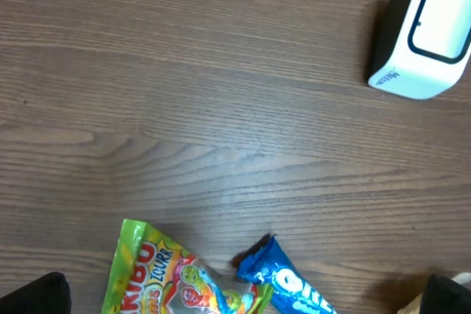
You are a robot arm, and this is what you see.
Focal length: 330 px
Q1. Is the white barcode scanner @ 434,17 less than 20 centimeters from where the fingers end?
(A) No
(B) Yes
A1. (A)

